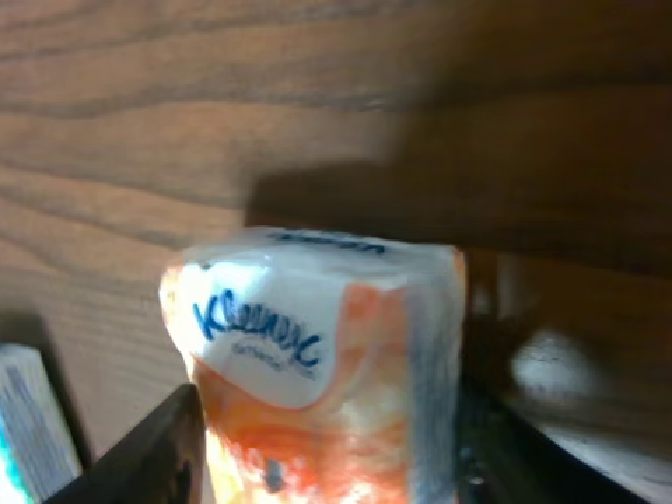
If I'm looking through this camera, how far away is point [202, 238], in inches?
4.6
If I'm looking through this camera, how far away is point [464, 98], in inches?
3.1
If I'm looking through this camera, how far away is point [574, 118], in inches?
2.8
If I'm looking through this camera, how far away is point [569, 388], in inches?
3.4
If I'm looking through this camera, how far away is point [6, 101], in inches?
5.3
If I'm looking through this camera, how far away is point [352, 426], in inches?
2.8
